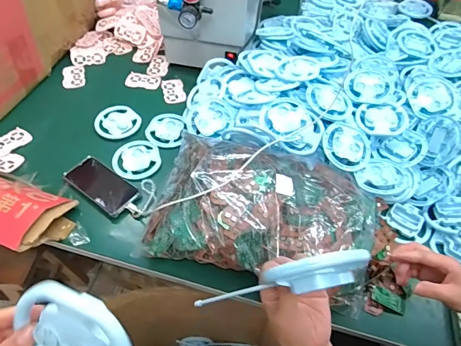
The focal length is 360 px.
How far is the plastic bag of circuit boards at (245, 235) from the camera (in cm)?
67.2
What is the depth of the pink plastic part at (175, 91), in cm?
95.7
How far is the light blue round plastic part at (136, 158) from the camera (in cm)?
80.3
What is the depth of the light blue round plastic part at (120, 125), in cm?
87.3
